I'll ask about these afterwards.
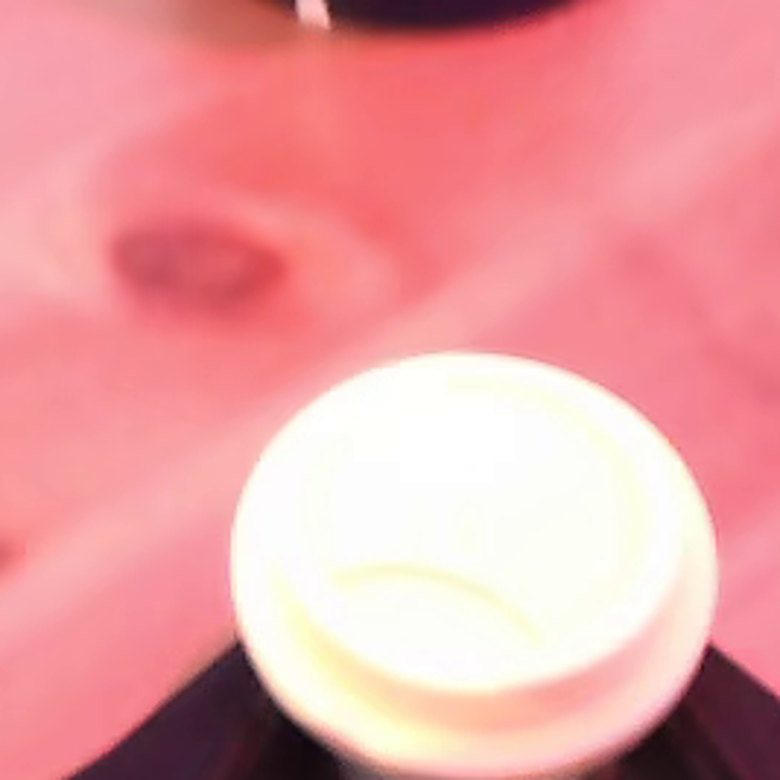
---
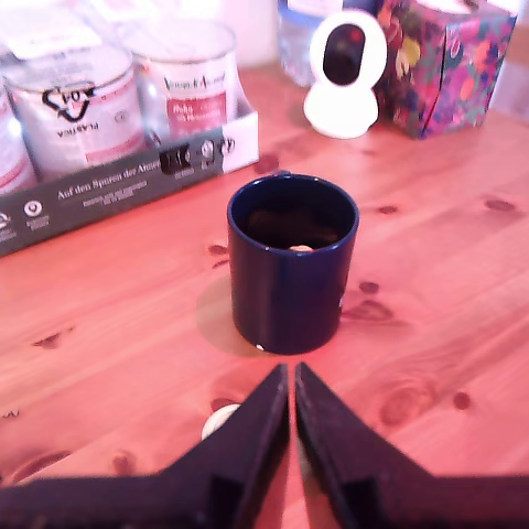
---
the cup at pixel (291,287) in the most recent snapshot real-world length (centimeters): 12.4
